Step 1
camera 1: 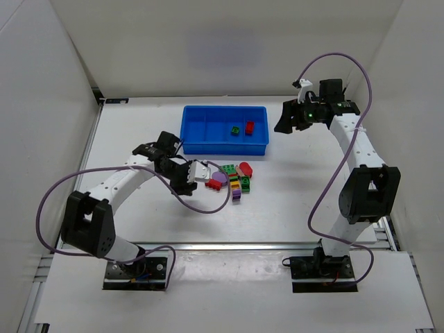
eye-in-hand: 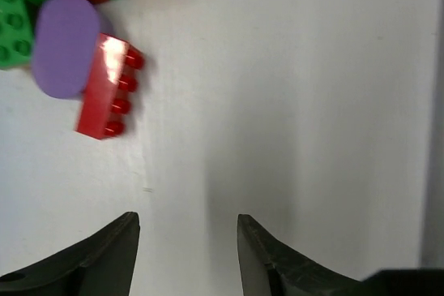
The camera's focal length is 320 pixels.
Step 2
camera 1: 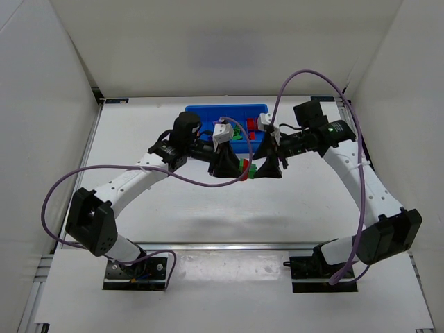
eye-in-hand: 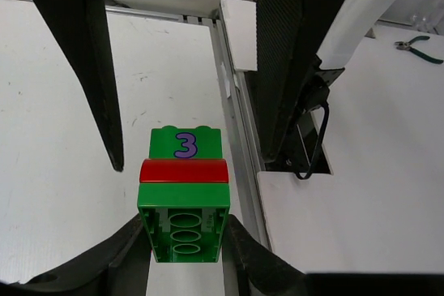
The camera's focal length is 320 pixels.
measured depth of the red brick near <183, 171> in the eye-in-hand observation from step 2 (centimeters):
12
